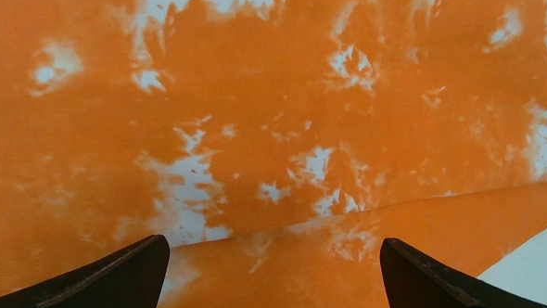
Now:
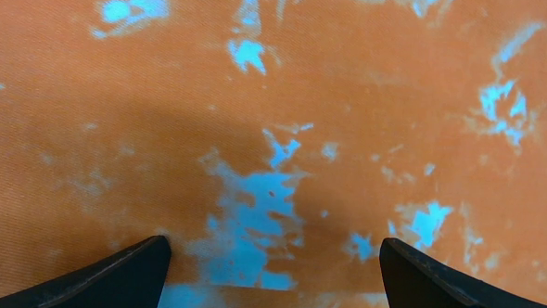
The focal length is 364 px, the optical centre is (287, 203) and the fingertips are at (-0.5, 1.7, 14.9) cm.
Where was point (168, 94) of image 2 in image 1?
[98, 121]
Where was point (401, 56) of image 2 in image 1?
[261, 50]
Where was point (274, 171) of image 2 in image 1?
[190, 154]
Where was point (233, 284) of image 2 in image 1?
[186, 243]
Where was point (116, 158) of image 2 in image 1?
[72, 175]
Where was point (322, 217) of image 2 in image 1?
[235, 178]
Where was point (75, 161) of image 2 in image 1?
[42, 184]
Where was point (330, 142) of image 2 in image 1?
[227, 124]
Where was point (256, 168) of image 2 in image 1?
[177, 156]
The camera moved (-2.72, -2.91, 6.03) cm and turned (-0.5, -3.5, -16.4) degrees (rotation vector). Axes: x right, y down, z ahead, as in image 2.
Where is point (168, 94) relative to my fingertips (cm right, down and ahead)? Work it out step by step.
Match in image 1: (98, 121)
Lens distortion: small
With the camera's turn undone = (98, 121) rotated by (0.5, 3.5, 16.4) degrees = (155, 74)
Parallax in y = 74 - 94 = -20 px
Pixels from centre = 74 - 203 = -129 px
Depth = (focal length × move down - pixels from centre × move ahead) / parallax = (364 × (-2.91) - (-129) × 6.03) / (-20) = (-1059.24 - (-777.87)) / (-20) = -281.37 / (-20) = 14.1 cm
Right of the camera = (x - centre x) × depth / focal length = (168 - 287) × 14.1 / 364 = -4.6 cm
Down from the camera = (y - centre y) × depth / focal length = (94 - 203) × 14.1 / 364 = -4.2 cm
Offset = (right, down, depth) - fingertips = (-4.6, -4.2, 14.1) - (-0.5, 1.7, 14.9) = (-4.1, -5.9, -0.8) cm
Between the fingers? no
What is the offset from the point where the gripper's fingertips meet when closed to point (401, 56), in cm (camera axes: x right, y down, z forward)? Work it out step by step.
Match in image 1: (261, 50)
Lens distortion: small
With the camera's turn undone = (261, 50) rotated by (0.5, 3.5, 16.4) degrees = (328, 48)
Parallax in x = 328 - 401 = -73 px
Pixels from centre = 328 - 287 = 41 px
Depth = (focal length × move right - pixels from centre × move ahead) / parallax = (364 × (-2.72) - 41 × 6.03) / (-73) = (-990.08 - 247.23) / (-73) = -1237.31 / (-73) = 16.9 cm
Right of the camera ≈ 5.4 cm
Down from the camera ≈ -7.0 cm
Offset = (right, down, depth) - fingertips = (5.4, -7.0, 16.9) - (-0.5, 1.7, 14.9) = (5.9, -8.7, 2.0) cm
Between the fingers? no
